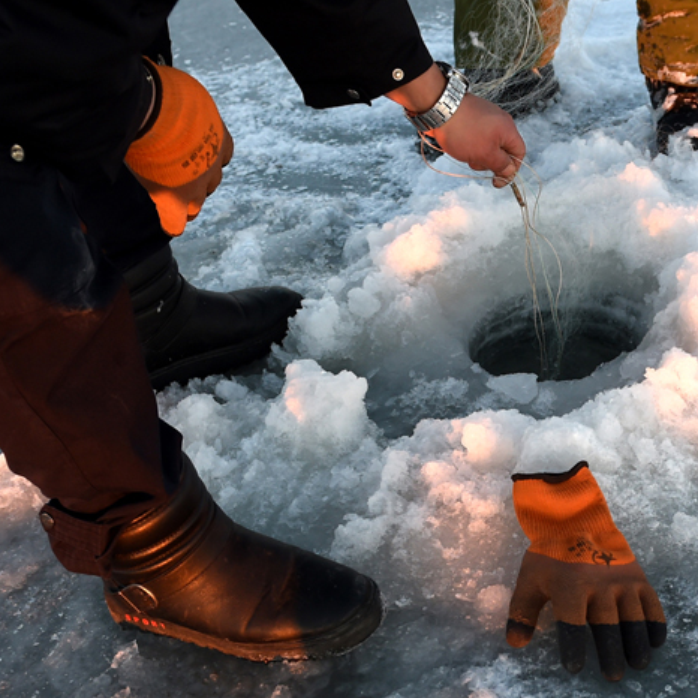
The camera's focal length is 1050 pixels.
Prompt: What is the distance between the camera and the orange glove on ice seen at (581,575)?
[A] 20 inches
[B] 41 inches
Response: B

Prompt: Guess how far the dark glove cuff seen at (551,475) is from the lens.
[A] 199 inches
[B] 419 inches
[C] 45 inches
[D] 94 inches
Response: C

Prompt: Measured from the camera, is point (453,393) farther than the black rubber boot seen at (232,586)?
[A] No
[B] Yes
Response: B

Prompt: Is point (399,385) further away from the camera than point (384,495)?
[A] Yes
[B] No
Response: A

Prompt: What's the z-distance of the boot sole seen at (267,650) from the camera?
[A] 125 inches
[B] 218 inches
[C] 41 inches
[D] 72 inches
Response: C

